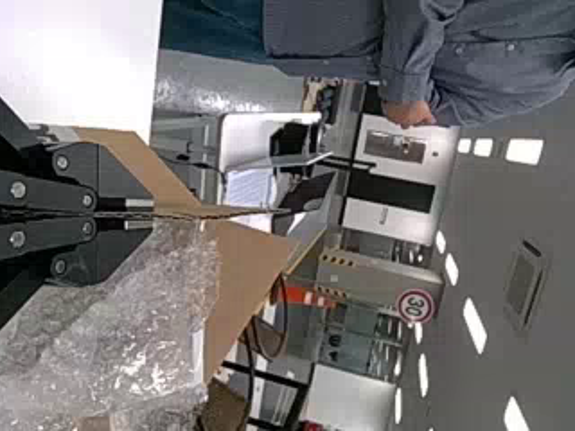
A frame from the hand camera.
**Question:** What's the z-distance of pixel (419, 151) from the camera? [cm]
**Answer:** 952.1 centimeters, roughly.

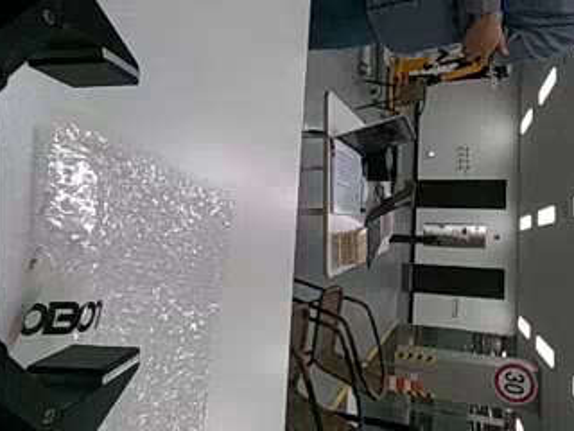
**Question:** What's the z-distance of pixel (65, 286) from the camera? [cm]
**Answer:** 28.3 centimeters, roughly.

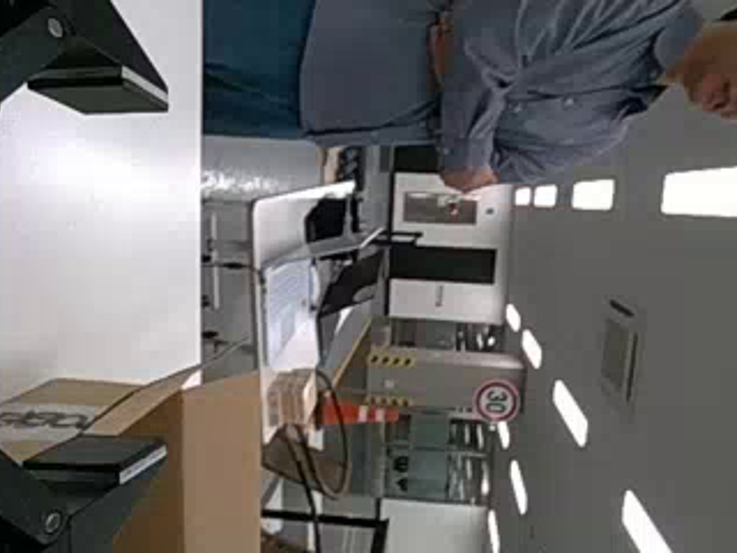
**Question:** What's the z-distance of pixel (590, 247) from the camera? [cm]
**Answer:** 504.8 centimeters, roughly.

